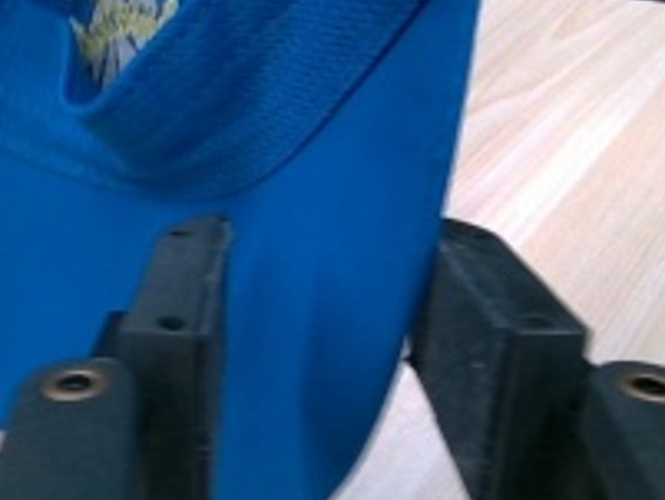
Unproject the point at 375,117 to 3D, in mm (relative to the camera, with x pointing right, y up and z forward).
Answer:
(6, 20, 108)

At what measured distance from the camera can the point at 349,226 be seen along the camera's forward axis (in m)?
0.111

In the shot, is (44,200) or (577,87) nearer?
(44,200)

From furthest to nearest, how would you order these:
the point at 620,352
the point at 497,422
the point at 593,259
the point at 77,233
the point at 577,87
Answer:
the point at 577,87 > the point at 593,259 > the point at 620,352 > the point at 77,233 > the point at 497,422

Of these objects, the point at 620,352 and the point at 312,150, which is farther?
the point at 620,352

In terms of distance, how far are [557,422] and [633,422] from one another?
0.043 feet

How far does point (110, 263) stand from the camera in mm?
148

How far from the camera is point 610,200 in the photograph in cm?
30.9

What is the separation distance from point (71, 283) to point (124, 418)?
92 millimetres

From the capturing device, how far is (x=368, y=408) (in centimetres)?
11.1

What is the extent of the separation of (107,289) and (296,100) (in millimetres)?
62

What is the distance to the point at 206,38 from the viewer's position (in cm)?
11.5

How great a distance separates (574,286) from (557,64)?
0.536 ft

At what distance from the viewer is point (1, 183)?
0.151m

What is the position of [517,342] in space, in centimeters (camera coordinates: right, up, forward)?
(2.0, -1.0, 7.9)

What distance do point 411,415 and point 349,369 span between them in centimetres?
13.8

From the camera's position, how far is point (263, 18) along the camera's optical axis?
0.113 m

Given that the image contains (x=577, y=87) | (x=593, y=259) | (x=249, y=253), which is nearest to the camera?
(x=249, y=253)

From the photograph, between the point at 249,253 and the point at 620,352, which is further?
the point at 620,352

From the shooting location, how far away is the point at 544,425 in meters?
0.082

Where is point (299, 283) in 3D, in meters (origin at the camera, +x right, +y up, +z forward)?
(-0.006, -0.006, 0.118)

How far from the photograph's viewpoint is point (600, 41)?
0.403m

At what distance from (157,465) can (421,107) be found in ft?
0.198
